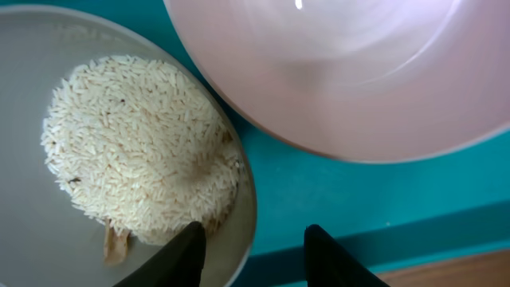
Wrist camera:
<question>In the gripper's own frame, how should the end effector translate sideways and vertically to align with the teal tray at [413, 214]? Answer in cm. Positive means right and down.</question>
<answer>(8.9, 2.6)</answer>
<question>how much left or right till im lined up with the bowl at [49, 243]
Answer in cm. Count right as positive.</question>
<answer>-10.0</answer>
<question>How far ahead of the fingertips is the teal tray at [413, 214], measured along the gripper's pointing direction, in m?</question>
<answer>0.042</answer>
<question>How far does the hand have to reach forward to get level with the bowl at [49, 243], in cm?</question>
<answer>2.0</answer>
